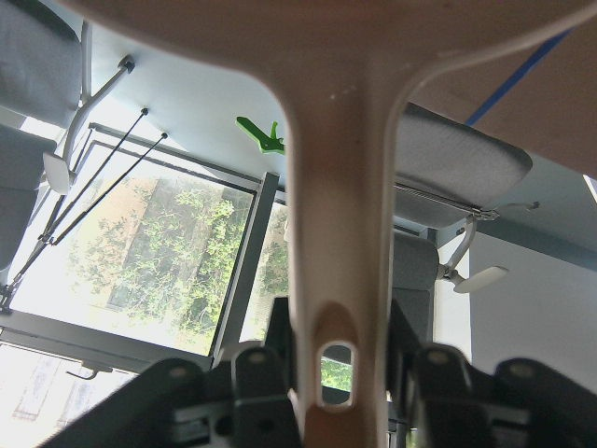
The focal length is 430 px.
**Is distance camera to the point at column 319, row 88 smaller than 12 inches? Reply YES or NO.**
YES

**What's the straight distance from the point at column 357, row 304 over to the point at column 215, row 44 (inches)? Round it. Tell me briefly.**
They're about 4 inches apart.

**What's the camera's distance to the point at column 173, row 433 (inches)? Round it. Tell me briefly.**
I'd say 4 inches.

